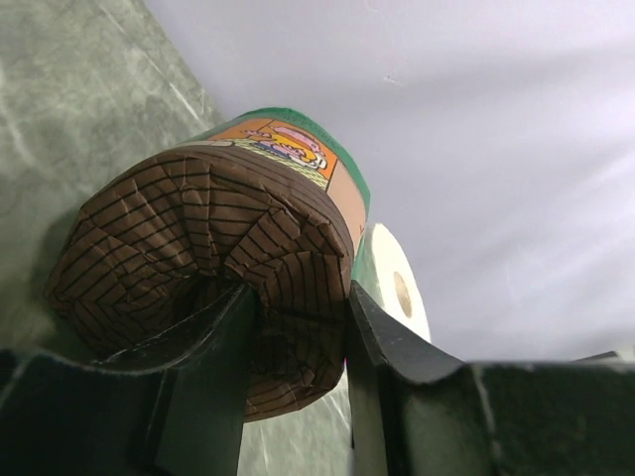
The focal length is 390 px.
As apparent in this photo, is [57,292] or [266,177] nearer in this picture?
[266,177]

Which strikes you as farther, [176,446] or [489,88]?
[489,88]

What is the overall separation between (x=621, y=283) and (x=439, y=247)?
0.788 feet

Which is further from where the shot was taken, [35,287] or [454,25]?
[454,25]

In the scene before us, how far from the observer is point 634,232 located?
430 mm

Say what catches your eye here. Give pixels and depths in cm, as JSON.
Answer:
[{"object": "green-wrapped roll", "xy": [198, 258], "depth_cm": 13.3}]

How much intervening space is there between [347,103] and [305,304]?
0.930 feet

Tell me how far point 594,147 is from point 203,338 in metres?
0.427

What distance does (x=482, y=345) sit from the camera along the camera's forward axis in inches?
22.86

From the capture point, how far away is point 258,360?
0.482 ft

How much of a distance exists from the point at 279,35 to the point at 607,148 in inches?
12.98

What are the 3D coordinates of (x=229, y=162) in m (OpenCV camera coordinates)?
(-0.028, -0.025, 0.125)

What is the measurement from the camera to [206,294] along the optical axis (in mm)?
143

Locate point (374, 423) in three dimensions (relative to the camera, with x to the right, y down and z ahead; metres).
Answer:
(0.010, 0.032, 0.068)

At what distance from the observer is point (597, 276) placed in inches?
18.81

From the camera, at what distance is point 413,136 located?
0.385 m

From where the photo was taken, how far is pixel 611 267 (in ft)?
1.531

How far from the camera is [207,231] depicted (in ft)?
0.423
